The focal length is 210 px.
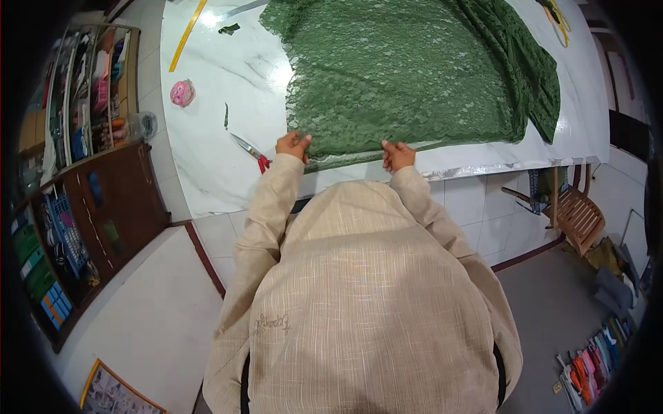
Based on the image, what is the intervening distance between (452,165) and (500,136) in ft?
0.684

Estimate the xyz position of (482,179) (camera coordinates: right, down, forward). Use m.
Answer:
(1.029, -0.196, 1.229)

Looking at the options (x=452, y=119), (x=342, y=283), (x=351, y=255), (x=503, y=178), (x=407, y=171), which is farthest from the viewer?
(x=503, y=178)

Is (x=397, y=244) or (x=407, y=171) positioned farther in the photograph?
(x=407, y=171)

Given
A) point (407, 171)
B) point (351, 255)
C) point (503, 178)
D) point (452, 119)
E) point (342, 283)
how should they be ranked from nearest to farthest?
point (342, 283) < point (351, 255) < point (407, 171) < point (452, 119) < point (503, 178)

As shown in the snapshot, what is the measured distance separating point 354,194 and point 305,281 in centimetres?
21.8

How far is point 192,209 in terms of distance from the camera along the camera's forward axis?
0.600m

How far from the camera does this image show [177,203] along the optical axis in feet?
4.720

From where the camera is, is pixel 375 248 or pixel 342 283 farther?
pixel 375 248

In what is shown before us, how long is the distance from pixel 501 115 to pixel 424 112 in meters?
0.292

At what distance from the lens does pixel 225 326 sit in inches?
7.83

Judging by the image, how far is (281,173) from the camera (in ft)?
1.333

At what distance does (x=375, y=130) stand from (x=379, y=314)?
430 mm

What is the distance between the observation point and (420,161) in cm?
54.4

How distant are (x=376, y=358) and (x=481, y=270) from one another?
0.251 meters

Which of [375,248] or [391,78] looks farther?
[391,78]

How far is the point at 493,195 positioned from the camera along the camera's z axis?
1346 mm

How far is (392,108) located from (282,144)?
0.285 m

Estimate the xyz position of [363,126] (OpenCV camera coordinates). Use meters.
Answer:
(0.065, -0.198, 0.491)

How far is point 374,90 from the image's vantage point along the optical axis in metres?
0.461

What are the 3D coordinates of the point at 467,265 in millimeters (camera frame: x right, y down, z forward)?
(230, 102, 311)

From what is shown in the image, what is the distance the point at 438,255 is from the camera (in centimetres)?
21.7

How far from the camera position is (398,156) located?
1.447ft
